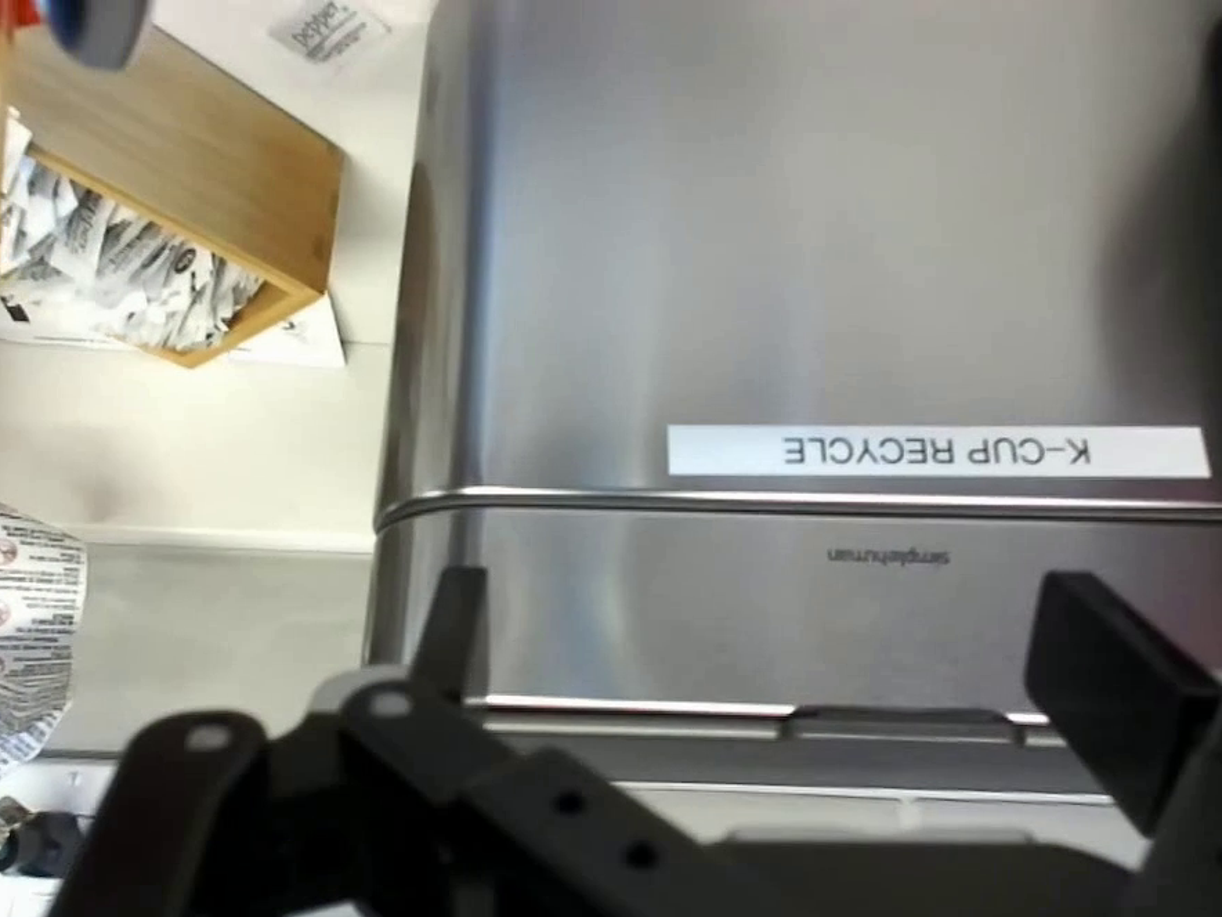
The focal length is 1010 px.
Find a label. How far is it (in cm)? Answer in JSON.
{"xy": [716, 451], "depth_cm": 23.0}
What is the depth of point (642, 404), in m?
0.235
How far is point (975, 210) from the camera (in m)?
0.250
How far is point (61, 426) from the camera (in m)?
0.483
